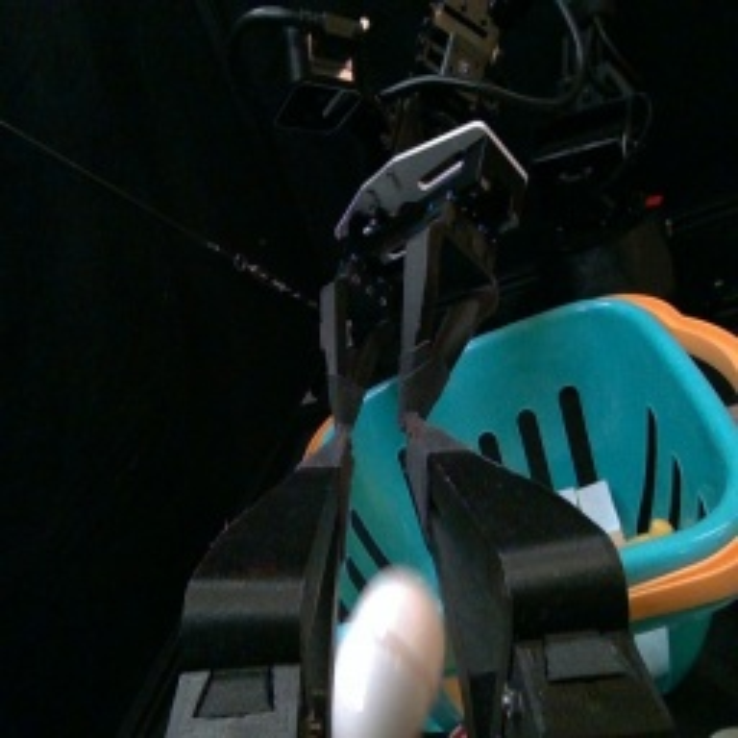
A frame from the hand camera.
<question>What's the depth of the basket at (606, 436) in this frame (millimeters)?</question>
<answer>323 millimeters</answer>
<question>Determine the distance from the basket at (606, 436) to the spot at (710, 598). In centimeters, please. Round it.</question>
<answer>16 centimeters</answer>
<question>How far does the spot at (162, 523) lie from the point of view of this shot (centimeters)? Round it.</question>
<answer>46 centimeters</answer>
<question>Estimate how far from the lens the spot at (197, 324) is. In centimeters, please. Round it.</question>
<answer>53 centimeters</answer>
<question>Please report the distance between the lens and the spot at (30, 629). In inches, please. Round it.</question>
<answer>14 inches</answer>
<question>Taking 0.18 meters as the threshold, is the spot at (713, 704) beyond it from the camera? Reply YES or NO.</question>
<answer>YES</answer>
